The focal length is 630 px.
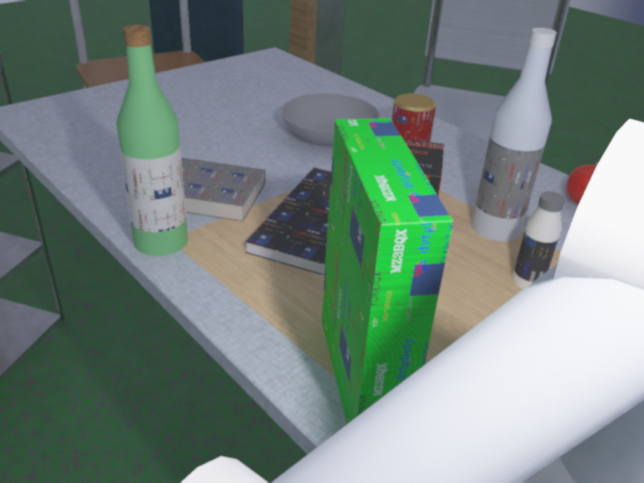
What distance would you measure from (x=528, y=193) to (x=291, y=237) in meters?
0.347

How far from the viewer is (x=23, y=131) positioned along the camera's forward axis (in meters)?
1.173

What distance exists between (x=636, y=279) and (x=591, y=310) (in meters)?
0.023

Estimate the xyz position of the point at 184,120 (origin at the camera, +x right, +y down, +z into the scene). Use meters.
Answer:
(-0.274, -0.241, 1.250)

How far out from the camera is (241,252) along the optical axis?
0.891 meters

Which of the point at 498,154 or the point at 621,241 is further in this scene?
the point at 498,154

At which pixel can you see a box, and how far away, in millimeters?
(379, 262), 492 millimeters

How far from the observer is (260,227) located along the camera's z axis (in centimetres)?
91.1

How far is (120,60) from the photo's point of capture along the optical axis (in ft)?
7.498

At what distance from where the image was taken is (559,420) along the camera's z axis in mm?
282

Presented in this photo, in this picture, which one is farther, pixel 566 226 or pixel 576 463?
pixel 566 226

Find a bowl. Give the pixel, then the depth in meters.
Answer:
(324, 114), 1.271 meters

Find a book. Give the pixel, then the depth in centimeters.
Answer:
[220,188], 98.1 centimeters

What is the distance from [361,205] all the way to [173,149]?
364 millimetres

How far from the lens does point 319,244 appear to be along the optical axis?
88.2 cm

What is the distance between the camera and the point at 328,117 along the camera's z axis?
1.269 metres

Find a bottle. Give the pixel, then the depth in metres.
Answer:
[150,154], 0.787 metres

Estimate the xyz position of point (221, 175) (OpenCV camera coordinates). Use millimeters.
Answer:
(-162, -106, 1014)

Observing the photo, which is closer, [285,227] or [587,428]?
[587,428]

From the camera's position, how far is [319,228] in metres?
0.916

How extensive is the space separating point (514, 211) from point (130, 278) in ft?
4.577
